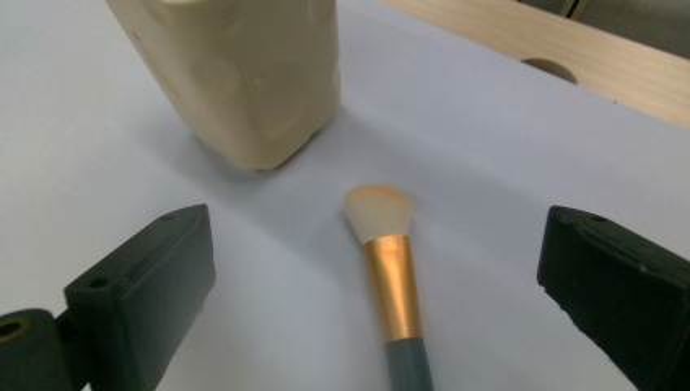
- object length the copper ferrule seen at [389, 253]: 0.04 metres
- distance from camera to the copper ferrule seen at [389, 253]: 0.16 metres
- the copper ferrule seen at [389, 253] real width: 0.02 metres
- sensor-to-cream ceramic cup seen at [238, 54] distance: 0.13 metres
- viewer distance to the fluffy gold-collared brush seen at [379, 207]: 0.17 metres
